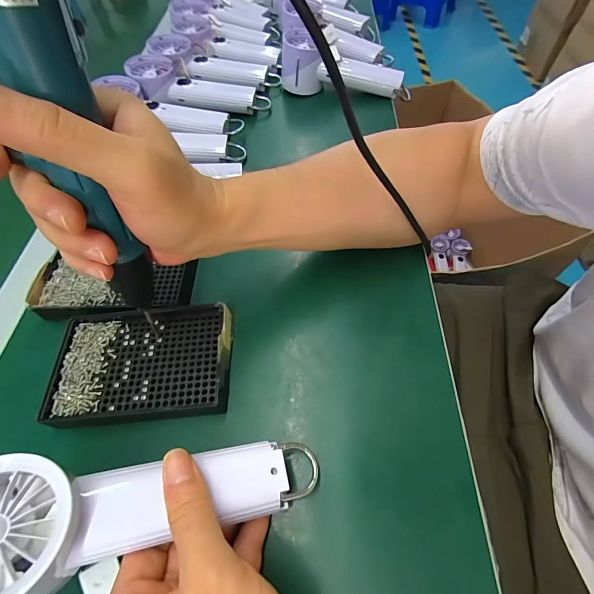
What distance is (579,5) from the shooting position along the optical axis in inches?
59.37

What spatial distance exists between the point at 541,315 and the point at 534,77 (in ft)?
7.484

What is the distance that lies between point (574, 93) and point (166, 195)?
0.255 m

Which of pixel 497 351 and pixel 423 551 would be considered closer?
pixel 423 551

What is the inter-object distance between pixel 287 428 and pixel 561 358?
10.71 inches

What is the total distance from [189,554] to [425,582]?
0.144 m

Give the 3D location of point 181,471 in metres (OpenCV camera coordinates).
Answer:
(-0.063, 0.095, 0.176)

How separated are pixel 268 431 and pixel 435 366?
14.4 cm

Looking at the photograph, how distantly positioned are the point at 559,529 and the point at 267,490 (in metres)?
0.318

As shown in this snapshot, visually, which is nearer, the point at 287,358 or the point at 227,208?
the point at 227,208

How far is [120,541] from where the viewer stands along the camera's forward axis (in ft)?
0.542

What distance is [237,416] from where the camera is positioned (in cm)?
25.3

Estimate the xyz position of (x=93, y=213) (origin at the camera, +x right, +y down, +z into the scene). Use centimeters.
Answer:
(-10.7, -4.4, 17.0)

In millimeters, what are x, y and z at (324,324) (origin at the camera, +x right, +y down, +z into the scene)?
(24, 24, 288)

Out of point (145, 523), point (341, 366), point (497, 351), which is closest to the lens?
point (145, 523)

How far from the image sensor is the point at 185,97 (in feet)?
1.484

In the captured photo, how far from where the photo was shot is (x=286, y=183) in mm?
221

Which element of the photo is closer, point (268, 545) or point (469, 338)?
point (268, 545)

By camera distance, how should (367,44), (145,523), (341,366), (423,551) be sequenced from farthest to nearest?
(367,44) → (341,366) → (423,551) → (145,523)

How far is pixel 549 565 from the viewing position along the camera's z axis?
1.000ft

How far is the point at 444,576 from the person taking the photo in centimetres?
19.4

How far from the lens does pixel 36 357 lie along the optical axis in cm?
29.0

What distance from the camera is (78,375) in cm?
26.1
